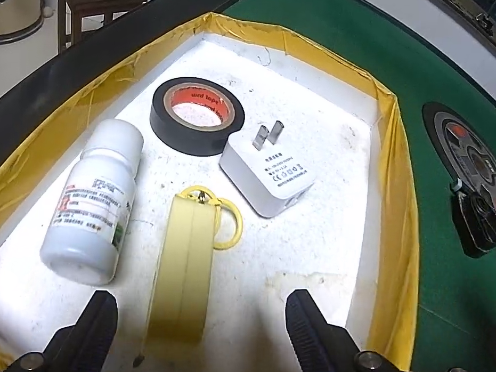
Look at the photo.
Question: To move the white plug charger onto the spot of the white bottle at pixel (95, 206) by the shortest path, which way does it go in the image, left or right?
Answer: Left

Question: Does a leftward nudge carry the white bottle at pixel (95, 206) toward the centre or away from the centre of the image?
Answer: Away from the centre

